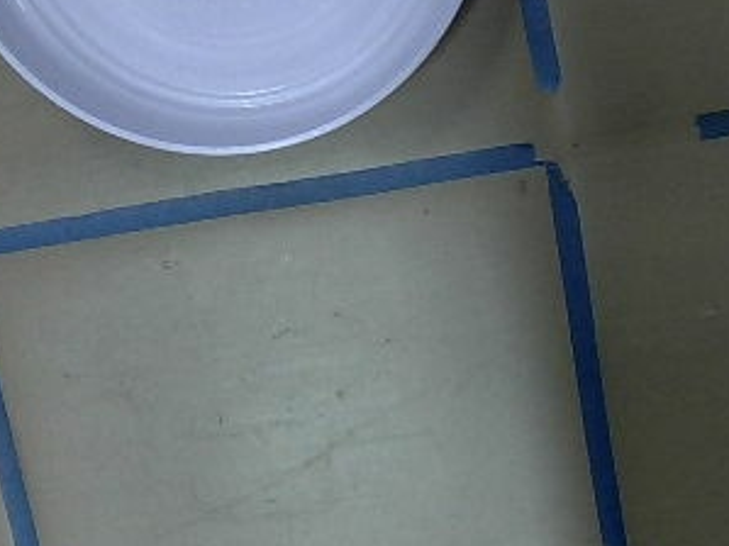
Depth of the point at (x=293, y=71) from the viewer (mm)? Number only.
433
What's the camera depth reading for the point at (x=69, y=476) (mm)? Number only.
483
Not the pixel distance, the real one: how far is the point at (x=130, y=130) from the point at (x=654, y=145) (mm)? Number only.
198
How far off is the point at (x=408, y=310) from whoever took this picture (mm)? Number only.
454
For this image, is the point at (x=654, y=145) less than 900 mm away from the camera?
yes
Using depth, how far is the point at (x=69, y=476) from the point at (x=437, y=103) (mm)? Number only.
215
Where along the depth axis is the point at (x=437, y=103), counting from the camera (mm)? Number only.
437
